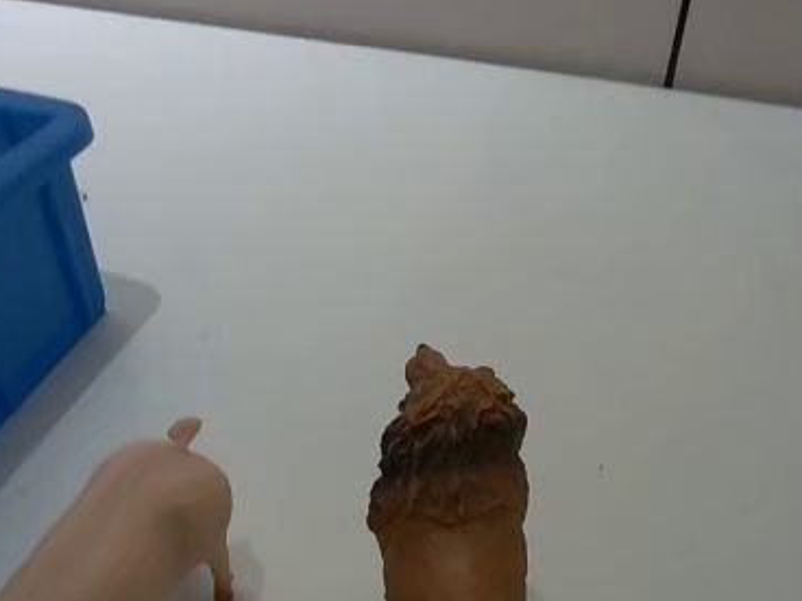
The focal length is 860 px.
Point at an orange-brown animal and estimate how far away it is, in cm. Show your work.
Location: (447, 510)
Endpoints: (385, 584), (524, 587)
Apparent size = sqrt((524 - 385)^2 + (587 - 584)^2) = 139 px
True size ≈ 2.7 cm
Depth = focal length * true size / apparent size = 860 * 2.7 / 139 = 16.7 cm
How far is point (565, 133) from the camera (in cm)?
41.6
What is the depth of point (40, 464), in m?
0.253
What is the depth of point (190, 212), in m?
0.358
